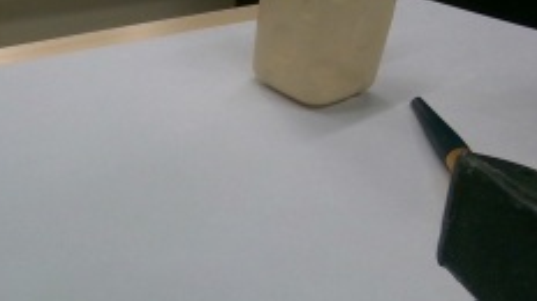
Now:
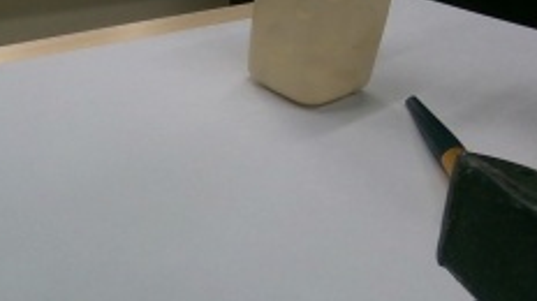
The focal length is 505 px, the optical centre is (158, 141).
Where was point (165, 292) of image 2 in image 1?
[168, 290]
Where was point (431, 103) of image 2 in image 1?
[436, 103]
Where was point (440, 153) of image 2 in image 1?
[445, 154]
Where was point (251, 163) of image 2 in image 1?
[255, 163]
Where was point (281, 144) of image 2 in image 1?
[285, 145]
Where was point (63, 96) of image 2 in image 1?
[68, 96]
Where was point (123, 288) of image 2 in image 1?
[127, 285]
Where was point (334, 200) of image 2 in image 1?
[338, 200]
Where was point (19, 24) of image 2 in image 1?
[25, 25]
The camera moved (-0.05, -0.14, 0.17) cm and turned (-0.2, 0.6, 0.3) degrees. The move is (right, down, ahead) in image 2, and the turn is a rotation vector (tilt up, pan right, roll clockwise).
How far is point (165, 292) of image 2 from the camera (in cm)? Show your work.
Match in image 1: (168, 290)
Lens distortion: small
With the camera's turn undone = (168, 290) rotated by (0.2, -0.6, -0.3) degrees = (163, 288)
Parallax in y = 288 − 292 = -4 px, too small to triangulate
Depth by eye ≈ 22.9 cm
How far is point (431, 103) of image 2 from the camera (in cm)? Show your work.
Match in image 1: (436, 103)
Lens distortion: small
With the camera's turn undone = (436, 103) rotated by (0.2, -0.6, -0.3) degrees = (429, 100)
Parallax in y = 100 − 103 = -3 px, too small to triangulate
Depth by eye ≈ 40.4 cm
